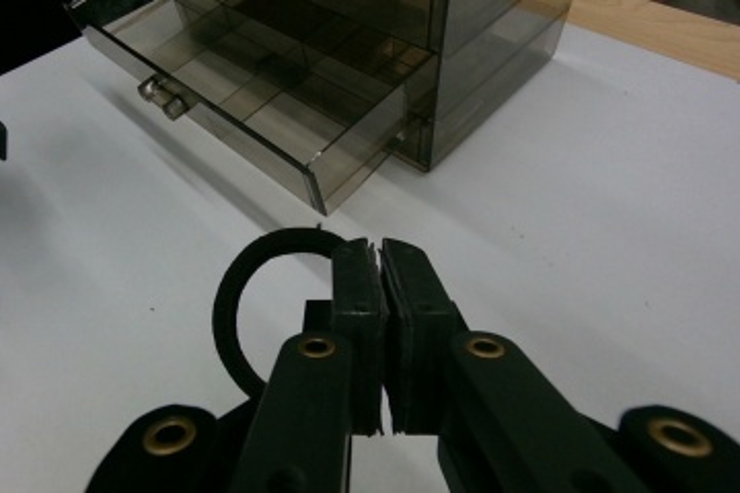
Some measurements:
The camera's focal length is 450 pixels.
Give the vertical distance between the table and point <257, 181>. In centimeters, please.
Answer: 0.0
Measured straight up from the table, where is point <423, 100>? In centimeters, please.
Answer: 5.1
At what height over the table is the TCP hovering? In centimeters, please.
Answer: 9.2
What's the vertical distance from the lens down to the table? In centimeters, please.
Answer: 18.8
